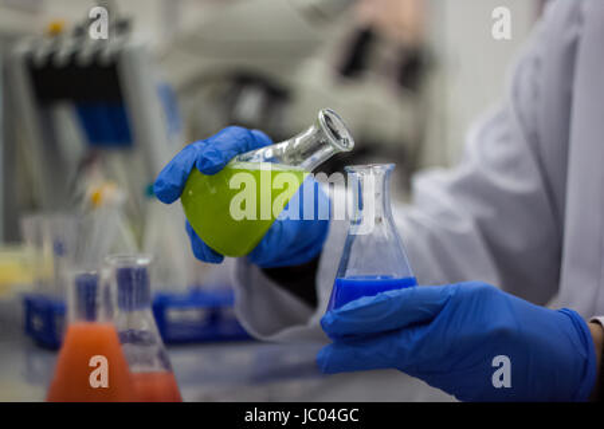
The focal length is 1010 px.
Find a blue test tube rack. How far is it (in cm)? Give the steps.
Position in the image: (168, 315)
Edges: (26, 318), (235, 318)
Apparent span = 235 - 26 = 209 px
True span ≈ 22.4 cm
Depth = focal length × true span / apparent span = 1010 × 22.4 / 209 = 108.2 cm
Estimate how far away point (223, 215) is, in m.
0.711
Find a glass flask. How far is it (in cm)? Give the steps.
Position in the image: (258, 187)
Edges: (196, 232), (342, 124)
Apparent span = √((342 - 196)² + (232 - 124)²) = 182 px
True span ≈ 12.9 cm
Depth = focal length × true span / apparent span = 1010 × 12.9 / 182 = 71.6 cm
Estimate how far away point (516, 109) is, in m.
1.129
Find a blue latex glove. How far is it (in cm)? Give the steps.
Position in the image: (465, 342)
Edges: (322, 326), (593, 358)
Apparent span = √((593 - 322)² + (358 - 326)²) = 273 px
True span ≈ 18.3 cm
Depth = focal length × true span / apparent span = 1010 × 18.3 / 273 = 67.7 cm
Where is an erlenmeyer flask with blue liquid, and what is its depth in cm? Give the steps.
Position in the image: (371, 240)
Edges: (368, 295), (375, 164)
Apparent span = √((375 - 368)² + (295 - 164)²) = 131 px
True span ≈ 9.2 cm
Depth = focal length × true span / apparent span = 1010 × 9.2 / 131 = 70.9 cm
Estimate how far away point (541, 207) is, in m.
1.083
